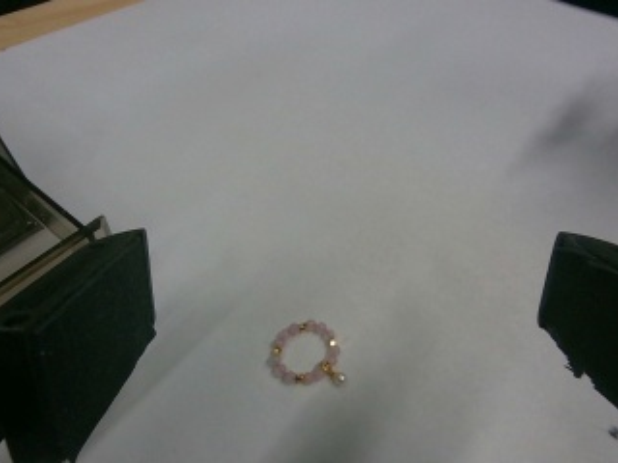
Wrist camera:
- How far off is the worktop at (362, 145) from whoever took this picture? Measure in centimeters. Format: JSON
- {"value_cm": 25}
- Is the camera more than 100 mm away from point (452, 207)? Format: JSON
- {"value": true}
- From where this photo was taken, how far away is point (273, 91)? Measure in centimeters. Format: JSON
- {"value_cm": 28}
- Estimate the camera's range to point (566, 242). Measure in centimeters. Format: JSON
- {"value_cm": 7}
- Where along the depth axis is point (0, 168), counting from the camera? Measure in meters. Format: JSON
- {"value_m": 0.16}
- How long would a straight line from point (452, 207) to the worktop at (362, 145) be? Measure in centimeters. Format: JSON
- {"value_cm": 7}
